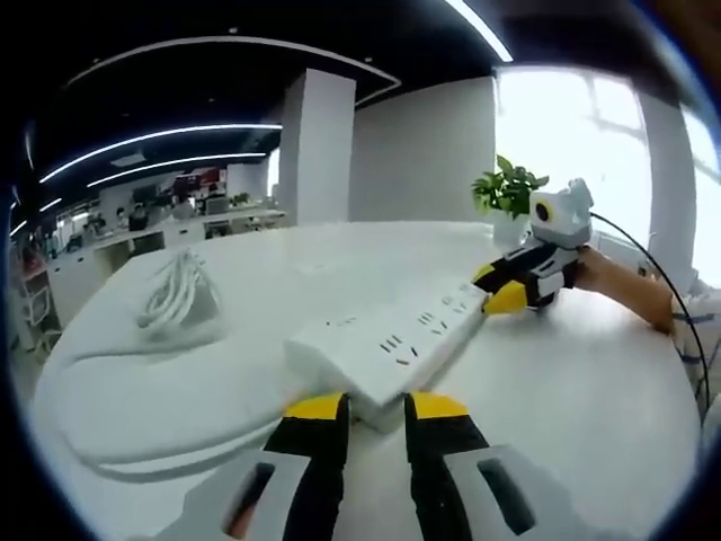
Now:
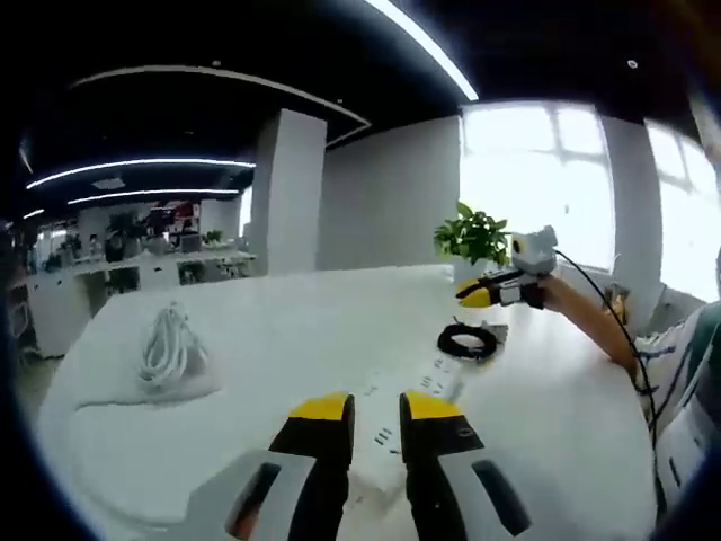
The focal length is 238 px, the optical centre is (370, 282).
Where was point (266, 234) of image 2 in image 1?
[295, 193]
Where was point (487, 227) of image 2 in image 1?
[527, 183]
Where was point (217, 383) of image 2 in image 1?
[228, 328]
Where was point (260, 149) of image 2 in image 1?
[286, 110]
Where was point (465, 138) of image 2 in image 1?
[500, 99]
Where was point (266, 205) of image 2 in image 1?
[294, 165]
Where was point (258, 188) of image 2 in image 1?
[286, 150]
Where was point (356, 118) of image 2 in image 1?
[386, 77]
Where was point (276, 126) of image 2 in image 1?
[302, 87]
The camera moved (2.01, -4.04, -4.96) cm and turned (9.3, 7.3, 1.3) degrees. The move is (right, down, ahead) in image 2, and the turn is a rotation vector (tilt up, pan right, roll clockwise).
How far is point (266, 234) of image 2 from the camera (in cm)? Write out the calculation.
Match in image 1: (295, 193)
Lens distortion: too large to triangulate
Depth ≈ 240.6 cm
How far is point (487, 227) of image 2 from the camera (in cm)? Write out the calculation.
Match in image 1: (527, 183)
Lens distortion: too large to triangulate
Depth ≈ 93.1 cm
